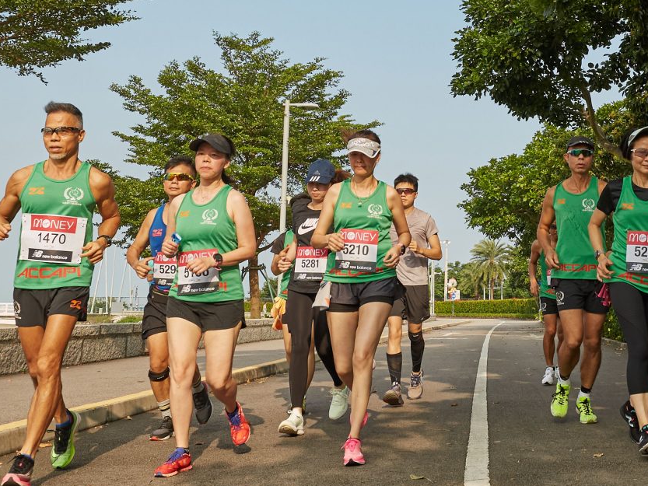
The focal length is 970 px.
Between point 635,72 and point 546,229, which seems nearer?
point 546,229

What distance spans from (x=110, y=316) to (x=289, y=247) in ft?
114

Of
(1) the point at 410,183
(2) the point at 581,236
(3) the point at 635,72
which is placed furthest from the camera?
(3) the point at 635,72

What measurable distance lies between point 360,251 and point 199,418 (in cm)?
219

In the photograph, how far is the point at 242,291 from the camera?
5.89 meters

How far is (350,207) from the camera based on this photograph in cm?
600

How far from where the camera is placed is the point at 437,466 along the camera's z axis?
5285 mm

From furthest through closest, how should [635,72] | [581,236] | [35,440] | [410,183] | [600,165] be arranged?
1. [600,165]
2. [635,72]
3. [410,183]
4. [581,236]
5. [35,440]

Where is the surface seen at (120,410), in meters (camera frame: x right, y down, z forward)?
(-1.61, 1.38, 8.34)

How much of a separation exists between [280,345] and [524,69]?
308 inches

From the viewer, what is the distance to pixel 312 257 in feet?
23.3

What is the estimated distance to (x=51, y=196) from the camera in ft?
18.3

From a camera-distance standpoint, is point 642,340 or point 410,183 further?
point 410,183

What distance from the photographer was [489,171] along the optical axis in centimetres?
4876

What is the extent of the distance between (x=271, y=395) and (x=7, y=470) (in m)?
4.30

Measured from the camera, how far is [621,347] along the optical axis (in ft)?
67.9

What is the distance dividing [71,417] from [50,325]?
0.76m

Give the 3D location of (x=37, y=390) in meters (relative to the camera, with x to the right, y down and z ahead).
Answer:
(-1.47, 0.78, 5.48)

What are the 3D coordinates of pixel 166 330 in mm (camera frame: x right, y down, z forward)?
(-904, 529, 6074)

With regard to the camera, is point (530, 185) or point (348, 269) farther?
point (530, 185)

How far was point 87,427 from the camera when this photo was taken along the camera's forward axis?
302 inches

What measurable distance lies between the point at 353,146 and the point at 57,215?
174 cm

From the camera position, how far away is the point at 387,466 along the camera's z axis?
5.33 meters
